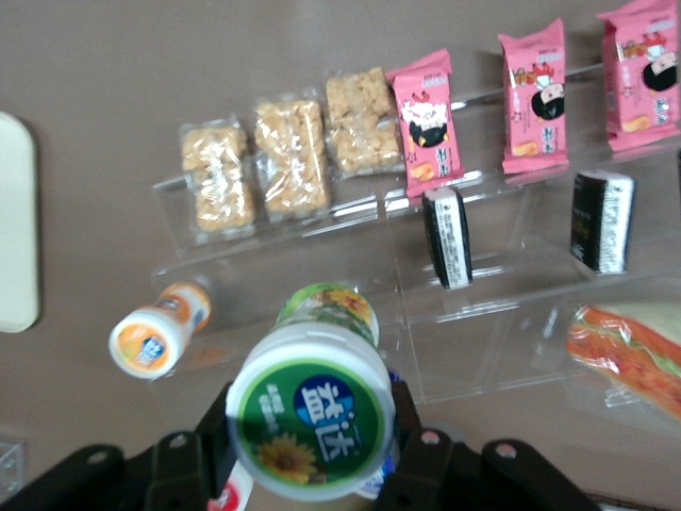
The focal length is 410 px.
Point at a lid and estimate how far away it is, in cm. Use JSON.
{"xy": [312, 426], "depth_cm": 12.7}
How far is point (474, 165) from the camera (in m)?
0.440
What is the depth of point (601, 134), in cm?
42.2
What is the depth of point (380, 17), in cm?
41.0
